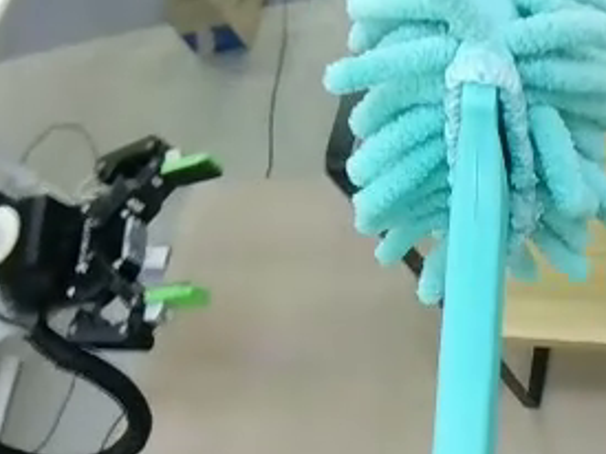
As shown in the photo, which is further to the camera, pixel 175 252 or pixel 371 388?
pixel 175 252

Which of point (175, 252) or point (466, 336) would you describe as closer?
point (466, 336)

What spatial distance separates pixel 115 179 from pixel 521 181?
495 millimetres

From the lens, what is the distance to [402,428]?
0.647 meters

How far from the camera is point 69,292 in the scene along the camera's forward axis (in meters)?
0.570

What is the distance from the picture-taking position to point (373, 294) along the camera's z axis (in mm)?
722

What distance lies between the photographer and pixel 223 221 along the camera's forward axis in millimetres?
873

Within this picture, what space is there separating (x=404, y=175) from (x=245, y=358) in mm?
635

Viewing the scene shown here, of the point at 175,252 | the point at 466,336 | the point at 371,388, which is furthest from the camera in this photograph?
the point at 175,252

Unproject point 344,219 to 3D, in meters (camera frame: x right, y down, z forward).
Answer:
(0.040, -0.008, 0.777)

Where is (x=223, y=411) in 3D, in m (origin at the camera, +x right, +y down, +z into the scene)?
(-0.079, 0.176, 0.764)

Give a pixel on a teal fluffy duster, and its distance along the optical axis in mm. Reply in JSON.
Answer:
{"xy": [477, 31], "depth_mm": 146}

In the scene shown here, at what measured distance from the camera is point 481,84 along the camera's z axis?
0.140m

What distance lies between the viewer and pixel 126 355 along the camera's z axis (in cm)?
88.0

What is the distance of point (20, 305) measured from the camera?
550 millimetres

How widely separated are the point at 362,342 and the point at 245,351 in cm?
13.2

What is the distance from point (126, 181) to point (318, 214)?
0.254 meters

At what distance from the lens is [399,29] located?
15.8 cm
